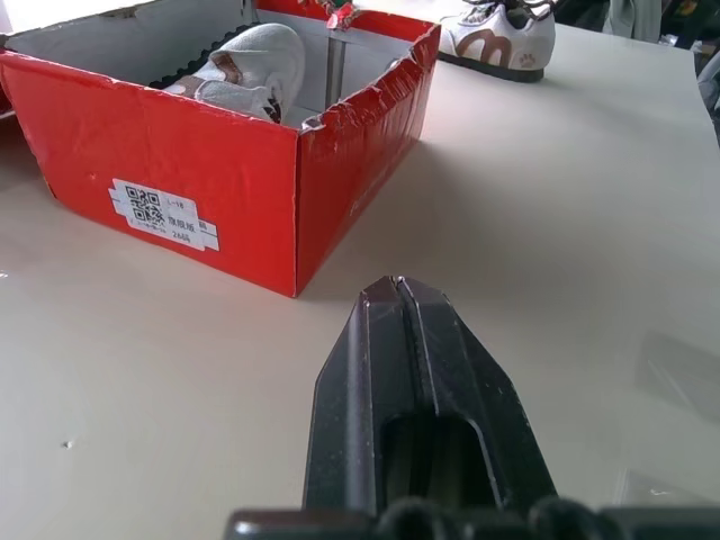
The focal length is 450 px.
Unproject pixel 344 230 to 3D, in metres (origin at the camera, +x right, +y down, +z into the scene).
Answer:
(-0.007, -0.020, 0.217)

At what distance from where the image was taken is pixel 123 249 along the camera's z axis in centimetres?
19.7

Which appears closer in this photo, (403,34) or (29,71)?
(29,71)

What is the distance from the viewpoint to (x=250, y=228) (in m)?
0.170

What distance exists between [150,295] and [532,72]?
1.324 feet

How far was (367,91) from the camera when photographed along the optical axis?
18.4cm

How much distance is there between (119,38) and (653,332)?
289 millimetres

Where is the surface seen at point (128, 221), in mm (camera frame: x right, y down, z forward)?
(-103, -23, 196)

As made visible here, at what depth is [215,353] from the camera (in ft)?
0.530

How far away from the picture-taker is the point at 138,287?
0.596 feet

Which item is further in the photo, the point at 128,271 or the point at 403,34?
the point at 403,34

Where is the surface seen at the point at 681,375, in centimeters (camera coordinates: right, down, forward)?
(13.1, 4.2, 17.9)

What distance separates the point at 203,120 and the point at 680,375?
208 millimetres

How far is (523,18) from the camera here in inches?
15.84

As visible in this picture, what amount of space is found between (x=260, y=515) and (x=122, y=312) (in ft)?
0.492

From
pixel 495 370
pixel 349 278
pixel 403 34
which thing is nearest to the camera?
pixel 495 370

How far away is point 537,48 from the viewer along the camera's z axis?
409 mm

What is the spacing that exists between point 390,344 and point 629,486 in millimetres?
124

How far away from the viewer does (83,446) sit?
0.131m

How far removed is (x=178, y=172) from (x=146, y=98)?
0.027m

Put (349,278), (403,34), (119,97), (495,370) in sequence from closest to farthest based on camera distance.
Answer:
(495,370) < (119,97) < (349,278) < (403,34)

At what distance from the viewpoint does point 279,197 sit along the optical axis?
0.507 ft

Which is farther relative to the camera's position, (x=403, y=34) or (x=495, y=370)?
(x=403, y=34)
